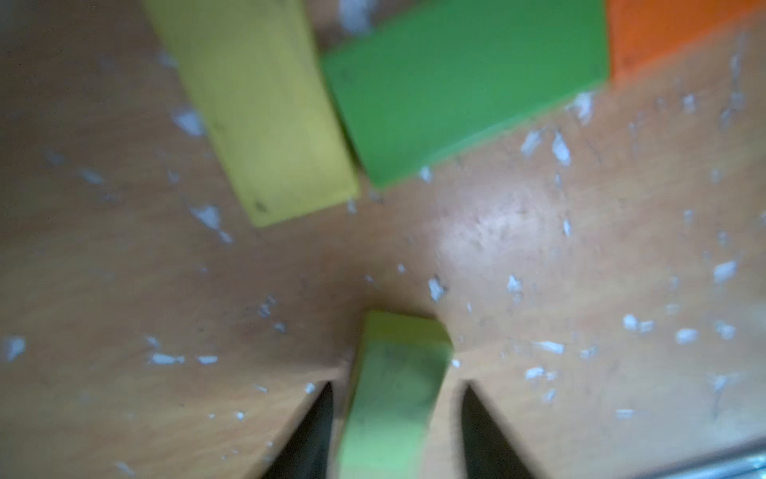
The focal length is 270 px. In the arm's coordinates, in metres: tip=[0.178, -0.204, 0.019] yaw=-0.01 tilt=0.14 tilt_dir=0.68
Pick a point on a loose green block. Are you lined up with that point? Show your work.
Loose green block: pixel (394, 394)
Where the gripper would land: (392, 394)
Error right in the picture: about 0.000 m
Error up in the picture: about 0.010 m
Picture right, in the arm's axes = (cos(yaw), sin(yaw)) = (cos(-0.01), sin(-0.01)) = (1.000, -0.010)
Picture up, in the arm's axes = (-sin(yaw), cos(yaw)) = (0.010, 1.000)
Move = error right * picture right + error up * picture up = 0.000 * (1.000, -0.010) + 0.010 * (0.010, 1.000) = (0.000, 0.010) m
New position = tip + move = (0.178, -0.204) + (0.000, 0.010) = (0.178, -0.194) m
Length of the move = sqrt(0.000^2 + 0.010^2) = 0.010 m
Lined up (within 0.02 m)? 0.010 < 0.02, so yes
